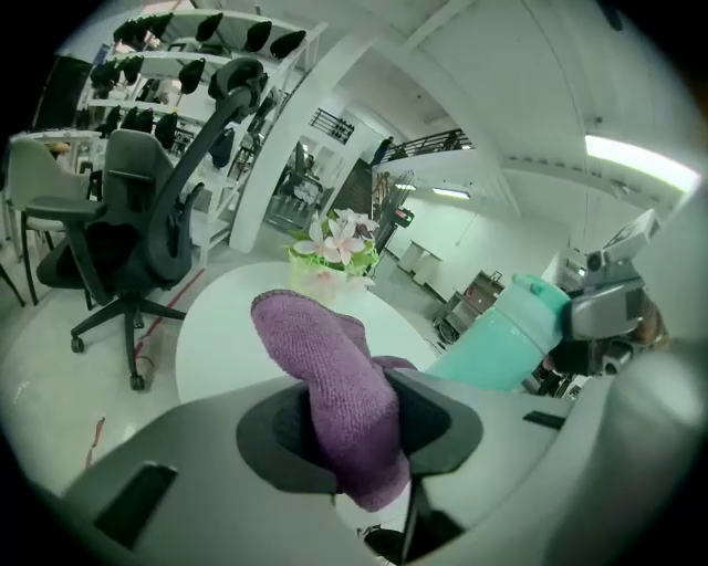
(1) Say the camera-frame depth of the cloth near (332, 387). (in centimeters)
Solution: Roughly 6 centimetres.
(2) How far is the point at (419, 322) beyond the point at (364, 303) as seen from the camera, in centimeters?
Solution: Roughly 212 centimetres.
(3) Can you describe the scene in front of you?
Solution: My gripper is holding a purple cloth near a round white table with a bunch of pink and white flowers on it, and a teal bottle-like container is to the right. Behind that is a large white-walled indoor space with an office chair and shelves of dark objects on the left, and a railing higher up in the background.
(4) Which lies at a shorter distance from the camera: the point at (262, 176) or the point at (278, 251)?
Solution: The point at (262, 176).
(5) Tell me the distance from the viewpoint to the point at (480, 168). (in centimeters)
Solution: Roughly 219 centimetres.
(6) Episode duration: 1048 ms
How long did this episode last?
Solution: 1048 ms
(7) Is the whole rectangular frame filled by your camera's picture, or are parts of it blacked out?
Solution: The corners are black because the wide-angle lens gives a rounded, distorted view.
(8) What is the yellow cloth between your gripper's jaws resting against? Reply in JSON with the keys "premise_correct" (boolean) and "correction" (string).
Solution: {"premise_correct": false, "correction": "The cloth between the jaws is purple, not yellow."}
